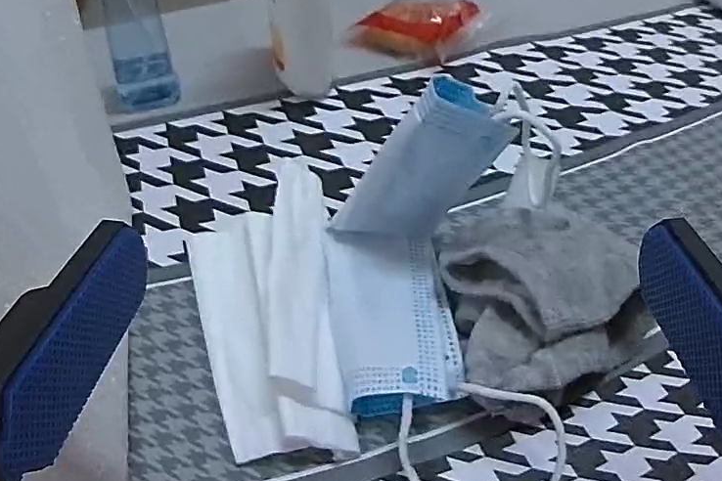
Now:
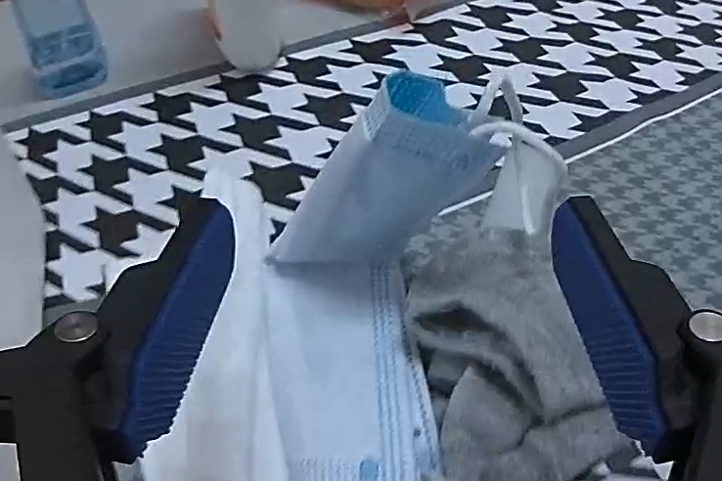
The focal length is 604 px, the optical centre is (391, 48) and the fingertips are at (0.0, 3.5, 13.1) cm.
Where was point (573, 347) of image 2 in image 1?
[569, 285]
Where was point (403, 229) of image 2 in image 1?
[437, 206]
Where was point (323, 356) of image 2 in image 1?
[372, 298]
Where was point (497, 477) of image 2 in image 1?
[509, 382]
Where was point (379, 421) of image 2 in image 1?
[417, 346]
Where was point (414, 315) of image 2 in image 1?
[445, 265]
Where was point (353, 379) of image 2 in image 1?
[397, 316]
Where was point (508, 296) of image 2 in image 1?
[518, 251]
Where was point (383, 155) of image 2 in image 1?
[430, 133]
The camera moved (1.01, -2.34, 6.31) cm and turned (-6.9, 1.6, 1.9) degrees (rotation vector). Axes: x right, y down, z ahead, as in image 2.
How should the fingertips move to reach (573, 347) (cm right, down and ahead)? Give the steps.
In image 1: (569, 285)
Lens distortion: too large to triangulate
Estimated depth ~ 14.6 cm
Right of the camera ~ 5.0 cm
Down from the camera ~ 8.2 cm
Offset = (right, down, depth) - fingertips = (5.0, 8.2, 14.6) - (0.0, 3.5, 13.1) = (5.0, 4.7, 1.5) cm
Would closing now pinch that exact spot? no
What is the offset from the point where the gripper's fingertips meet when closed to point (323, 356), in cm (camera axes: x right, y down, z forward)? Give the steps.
In image 1: (372, 298)
Lens distortion: too large to triangulate
Estimated depth ~ 16.5 cm
Right of the camera ~ -2.1 cm
Down from the camera ~ 9.3 cm
Offset = (right, down, depth) - fingertips = (-2.1, 9.3, 16.5) - (0.0, 3.5, 13.1) = (-2.1, 5.8, 3.4) cm
Would closing now pinch that exact spot? no
